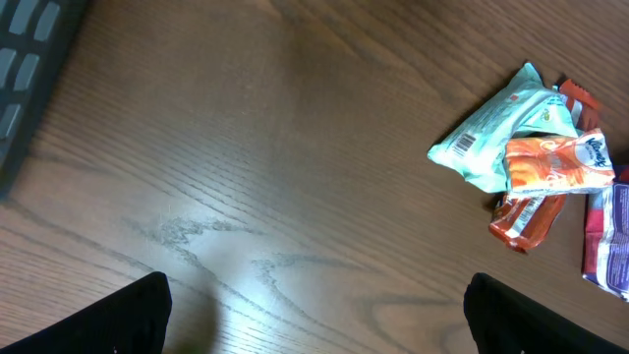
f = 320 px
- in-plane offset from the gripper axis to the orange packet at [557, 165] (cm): right: 20.0, down: 3.4
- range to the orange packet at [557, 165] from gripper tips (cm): 26.5
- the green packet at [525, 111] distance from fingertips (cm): 25.8
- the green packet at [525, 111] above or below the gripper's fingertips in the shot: above
